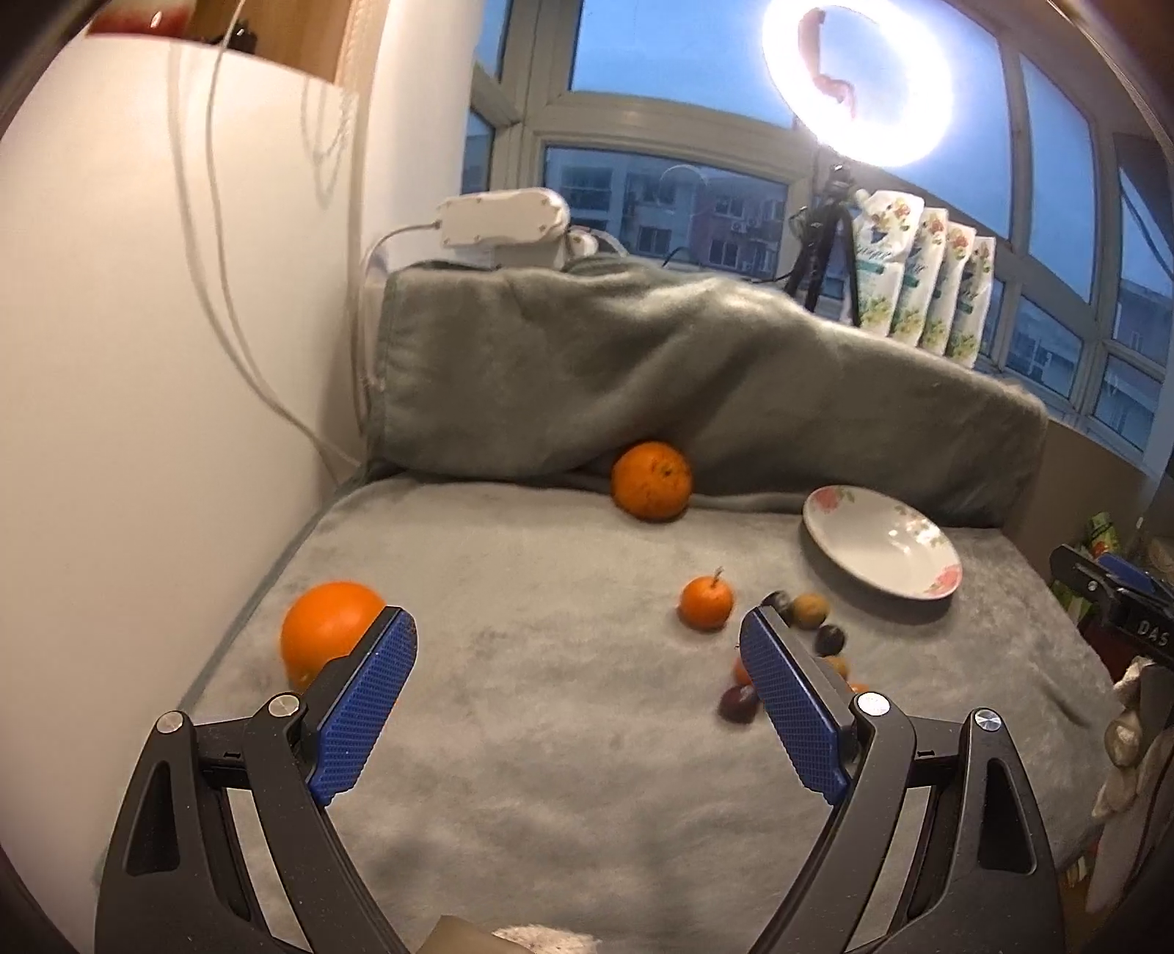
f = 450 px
Suppose we store range-from-camera for the small orange at (328, 621) and the brown fruit at (650, 478). Which gets the minimum of the two ranges, the small orange at (328, 621) or the brown fruit at (650, 478)?
the small orange
If a divider were set up midway between the dark fruit at (829, 637) and the small orange at (328, 621), which compartment would the dark fruit at (829, 637) end up in, from the camera's view: right or left?
right
Turn the photo upside down with a half-turn. Is the brown fruit at (650, 478) then to the right or left of the small orange at (328, 621)?
left
Cropping steadily from the right border, which object starts losing pixels first: the dark fruit at (829, 637) or the brown fruit at (650, 478)?
the dark fruit
Dragging both straight at the camera, does the brown fruit at (650, 478) reach it before the small orange at (328, 621)?
no
